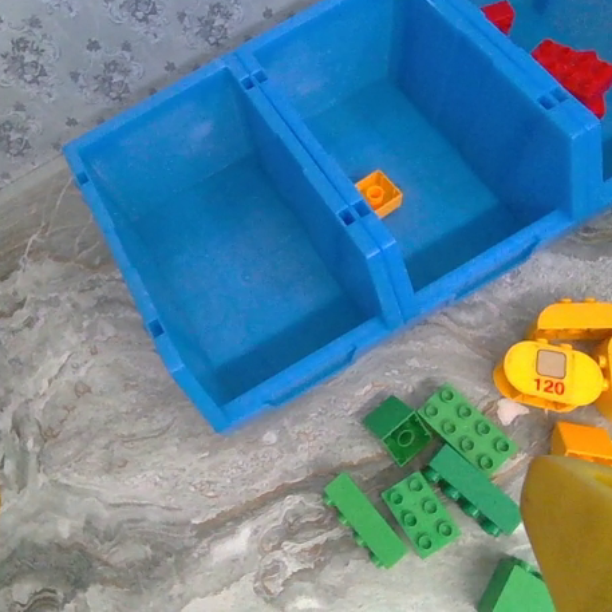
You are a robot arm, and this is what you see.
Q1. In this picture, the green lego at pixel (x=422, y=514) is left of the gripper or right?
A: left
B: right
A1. B

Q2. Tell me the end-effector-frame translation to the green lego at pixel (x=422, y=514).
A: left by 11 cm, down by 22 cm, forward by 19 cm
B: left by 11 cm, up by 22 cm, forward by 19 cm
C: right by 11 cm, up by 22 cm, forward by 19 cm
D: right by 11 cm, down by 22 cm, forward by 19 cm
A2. D

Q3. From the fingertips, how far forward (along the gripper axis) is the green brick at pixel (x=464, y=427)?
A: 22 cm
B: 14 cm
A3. A

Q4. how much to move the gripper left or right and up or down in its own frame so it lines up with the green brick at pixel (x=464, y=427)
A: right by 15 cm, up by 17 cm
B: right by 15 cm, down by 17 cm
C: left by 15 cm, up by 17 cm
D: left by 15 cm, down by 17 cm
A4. B

